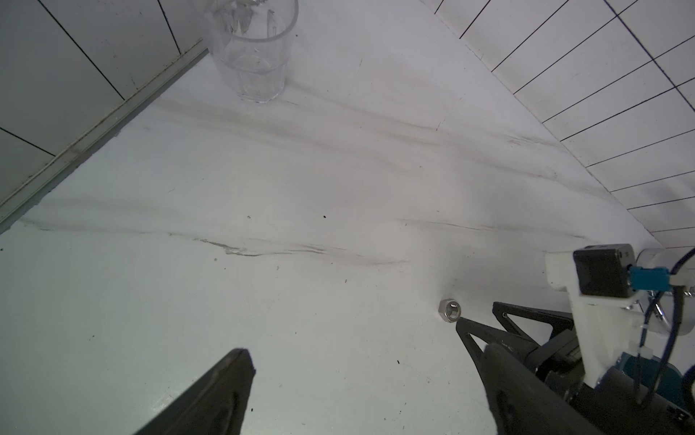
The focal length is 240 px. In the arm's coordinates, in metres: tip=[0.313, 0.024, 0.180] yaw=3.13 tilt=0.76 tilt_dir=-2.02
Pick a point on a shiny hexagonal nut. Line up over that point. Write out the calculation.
Shiny hexagonal nut: pixel (450, 309)
Spot straight below the gripper: (297, 305)
Gap right in the image ≈ 0.183 m
Gap up in the image ≈ -0.012 m
Image right, in the arm's axes = (cos(yaw), sin(yaw)) = (cos(3.13), sin(3.13)) = (-1.000, 0.012)
Image up, in the arm's axes = (-sin(yaw), cos(yaw)) = (-0.012, -1.000)
Move = gap right × image right + gap up × image up = 0.183 × (-1.000, 0.012) + (-0.012) × (-0.012, -1.000) = (-0.183, 0.014) m
Goal = tip + move = (0.313, 0.024) + (-0.183, 0.014) = (0.130, 0.038) m
Length of the move = √((-0.183)² + 0.014²) = 0.184 m
Lined up to begin with (within 0.02 m)? 0.184 ≥ 0.02, so no
